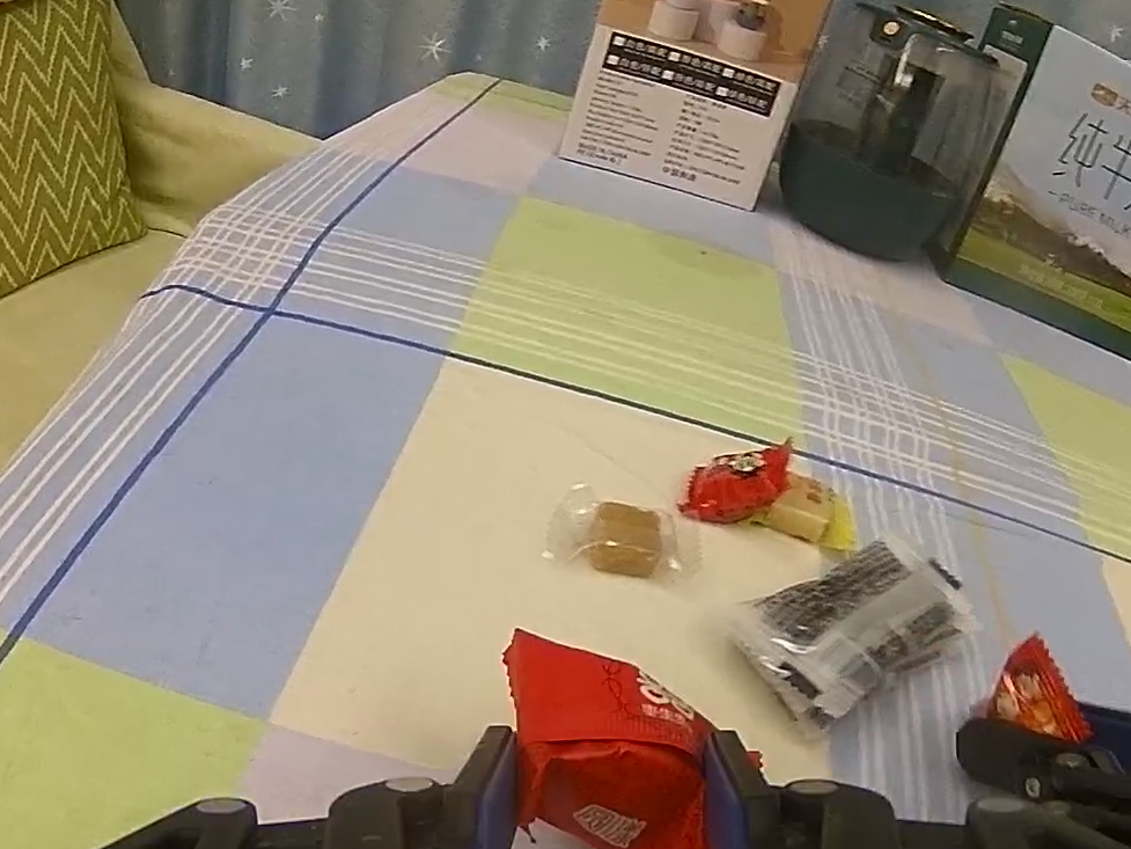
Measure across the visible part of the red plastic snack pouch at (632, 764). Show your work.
Physical size ≈ 3.2 cm
Edge pixels: (593, 848), (667, 691)
Size in pixels = √((667 − 593)² + (848 − 691)²) = 174 px
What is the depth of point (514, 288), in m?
0.373
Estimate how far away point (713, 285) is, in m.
0.429
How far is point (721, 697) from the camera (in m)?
0.241
